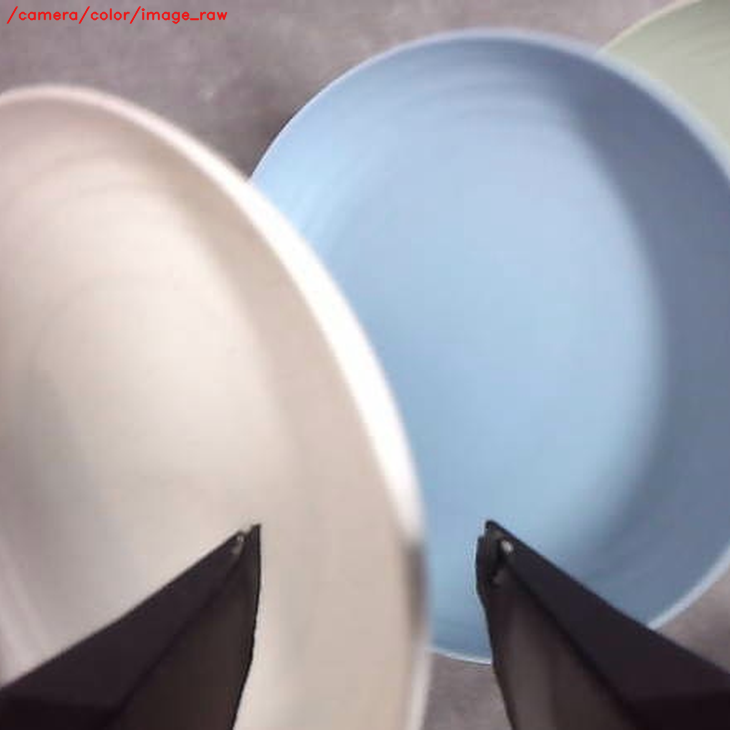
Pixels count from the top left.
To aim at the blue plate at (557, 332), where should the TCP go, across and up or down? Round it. Adjust 6 centimeters right and 1 centimeter up.
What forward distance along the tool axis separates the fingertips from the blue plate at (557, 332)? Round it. Estimated 12 centimeters.
